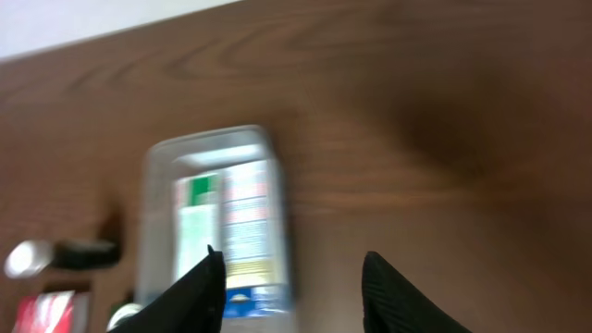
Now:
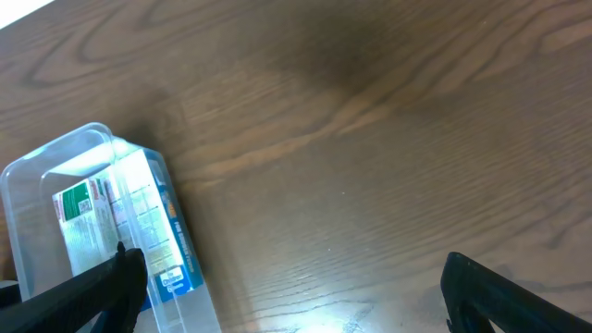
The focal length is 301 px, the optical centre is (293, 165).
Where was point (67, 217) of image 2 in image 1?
[187, 203]
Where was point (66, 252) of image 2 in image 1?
[174, 237]
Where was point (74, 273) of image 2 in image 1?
[179, 261]
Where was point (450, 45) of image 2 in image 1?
out of view
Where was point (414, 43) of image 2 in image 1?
[577, 130]
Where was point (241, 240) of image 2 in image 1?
[341, 278]
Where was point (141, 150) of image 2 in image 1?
[271, 160]
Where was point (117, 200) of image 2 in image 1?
[233, 200]
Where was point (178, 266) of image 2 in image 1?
[277, 285]
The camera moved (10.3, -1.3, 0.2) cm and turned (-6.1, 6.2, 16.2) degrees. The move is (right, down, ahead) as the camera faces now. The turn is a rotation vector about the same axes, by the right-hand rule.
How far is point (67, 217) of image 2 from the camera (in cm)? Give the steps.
In image 1: (187, 203)
Lens distortion: small
With the camera's turn undone = (187, 203) rotated by (6.1, -6.2, -16.2) degrees = (162, 206)
Shift in x = 162 − 67 = 95 px
Pixels from centre = 162 − 293 = -131 px
Depth = (focal length × move right − pixels from centre × move ahead) ÷ shift = (301 × 10.3 − (-131) × 0.2) ÷ 95 = (3100.3 − (-26.2)) ÷ 95 = 3126.5 ÷ 95 = 32.9 cm
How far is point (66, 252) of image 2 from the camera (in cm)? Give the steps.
In image 1: (174, 237)
Lens distortion: small
With the camera's turn undone = (174, 237) rotated by (6.1, -6.2, -16.2) degrees = (160, 242)
Shift in x = 160 − 66 = 94 px
Pixels from centre = 160 − 293 = -133 px
Depth = (focal length × move right − pixels from centre × move ahead) ÷ shift = (301 × 10.3 − (-133) × 0.2) ÷ 94 = (3100.3 − (-26.6)) ÷ 94 = 3126.9 ÷ 94 = 33.3 cm
